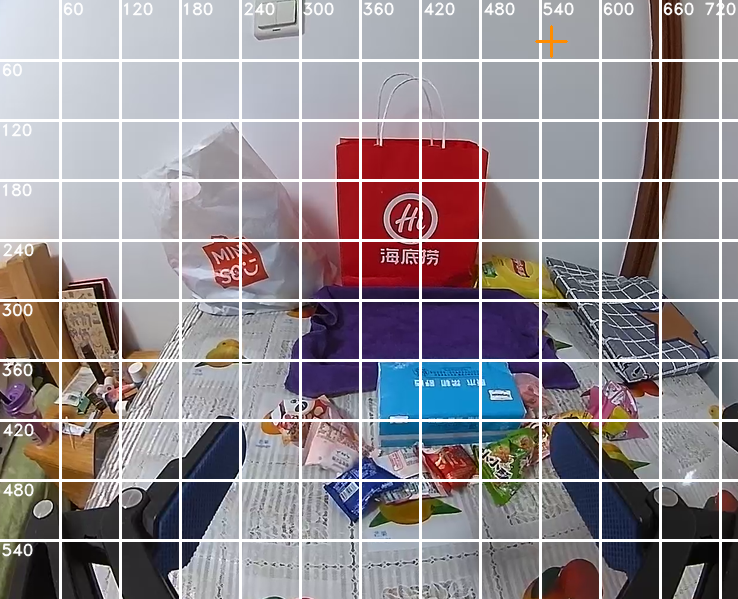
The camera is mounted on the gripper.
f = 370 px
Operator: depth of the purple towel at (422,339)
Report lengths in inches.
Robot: 21.1 inches
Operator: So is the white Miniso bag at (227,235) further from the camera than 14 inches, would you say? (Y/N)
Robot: Y
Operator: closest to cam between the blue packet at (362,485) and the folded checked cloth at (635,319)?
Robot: the blue packet
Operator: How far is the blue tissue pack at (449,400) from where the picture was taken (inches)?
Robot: 14.1 inches
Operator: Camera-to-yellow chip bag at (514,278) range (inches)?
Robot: 24.9 inches
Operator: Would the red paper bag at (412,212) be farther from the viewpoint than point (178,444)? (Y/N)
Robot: Y
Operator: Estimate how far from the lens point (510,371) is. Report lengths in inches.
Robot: 16.9 inches
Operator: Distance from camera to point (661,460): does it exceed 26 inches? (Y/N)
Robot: N
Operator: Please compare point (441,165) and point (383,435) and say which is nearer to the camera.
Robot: point (383,435)
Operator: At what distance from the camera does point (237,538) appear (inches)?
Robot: 10.6 inches
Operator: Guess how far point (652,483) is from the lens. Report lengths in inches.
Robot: 11.0 inches
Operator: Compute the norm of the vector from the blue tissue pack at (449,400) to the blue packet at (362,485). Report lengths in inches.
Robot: 4.9 inches
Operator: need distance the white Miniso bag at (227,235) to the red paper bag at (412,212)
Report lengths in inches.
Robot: 11.1 inches
